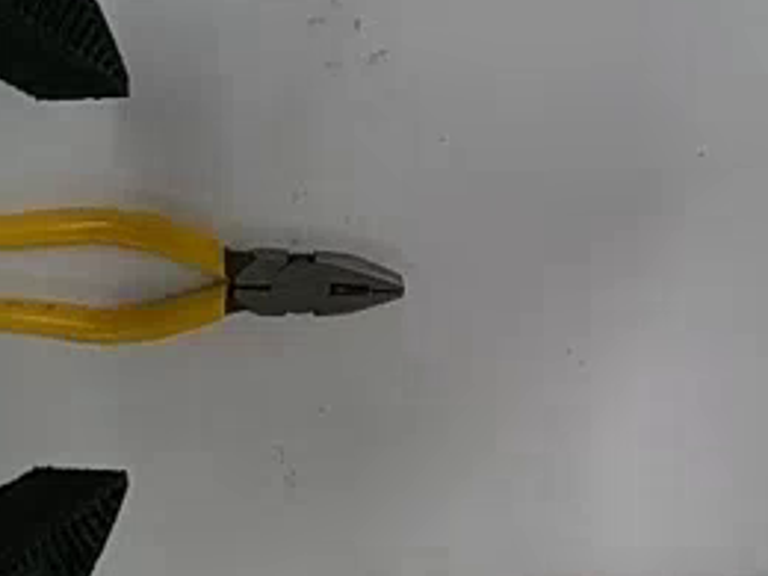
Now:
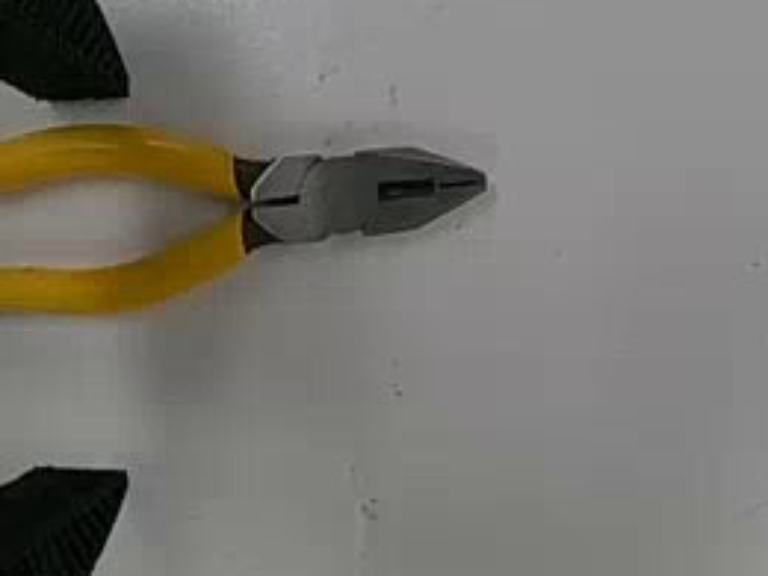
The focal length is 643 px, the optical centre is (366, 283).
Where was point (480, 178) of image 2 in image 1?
[400, 289]
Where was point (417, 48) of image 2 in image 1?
[372, 186]
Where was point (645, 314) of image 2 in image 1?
[497, 379]
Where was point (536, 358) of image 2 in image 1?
[420, 400]
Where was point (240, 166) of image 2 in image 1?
[229, 257]
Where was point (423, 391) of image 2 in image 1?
[339, 413]
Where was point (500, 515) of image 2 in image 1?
[380, 493]
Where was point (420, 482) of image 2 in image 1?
[328, 470]
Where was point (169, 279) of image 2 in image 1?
[163, 329]
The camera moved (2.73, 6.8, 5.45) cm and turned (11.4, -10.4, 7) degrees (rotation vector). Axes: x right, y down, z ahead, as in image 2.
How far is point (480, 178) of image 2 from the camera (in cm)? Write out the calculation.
Match in image 1: (400, 289)
Lens distortion: small
With the camera's turn undone = (400, 289) rotated by (-11.4, 10.4, -7) degrees = (530, 409)
Shift in y = 409 − 178 = 231 px
Pixels from centre = 409 − 283 = 126 px
Depth = (focal length × move down − pixels from centre × move ahead) / shift = (643 × 6.8 − 126 × 5.45) / 231 = (4372.4 − 686.7) / 231 = 3685.7 / 231 = 16.0 cm
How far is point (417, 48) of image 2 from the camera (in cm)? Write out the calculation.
Match in image 1: (372, 186)
Lens distortion: small
With the camera's turn undone = (372, 186) rotated by (-11.4, 10.4, -7) degrees = (485, 307)
Shift in y = 307 − 48 = 259 px
Pixels from centre = 307 − 283 = 24 px
Depth = (focal length × move down − pixels from centre × move ahead) / shift = (643 × 6.8 − 24 × 5.45) / 259 = (4372.4 − 130.8) / 259 = 4241.6 / 259 = 16.4 cm
